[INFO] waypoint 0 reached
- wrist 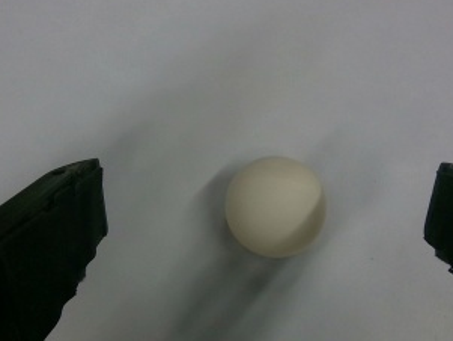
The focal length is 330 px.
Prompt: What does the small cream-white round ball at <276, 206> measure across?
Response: Around 3.8 centimetres.

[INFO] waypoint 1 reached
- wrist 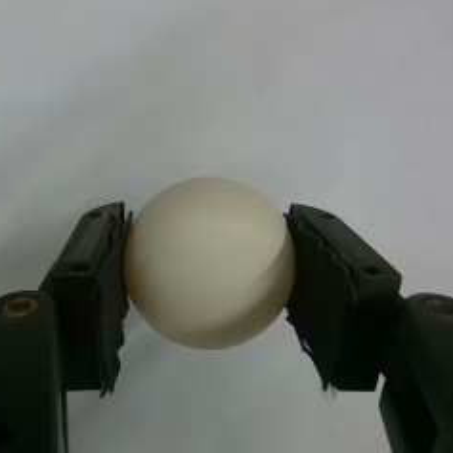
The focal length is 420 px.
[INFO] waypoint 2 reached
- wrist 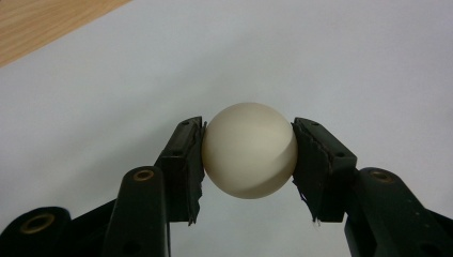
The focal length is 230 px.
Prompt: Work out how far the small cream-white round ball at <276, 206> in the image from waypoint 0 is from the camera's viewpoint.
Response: Around 11.6 centimetres.

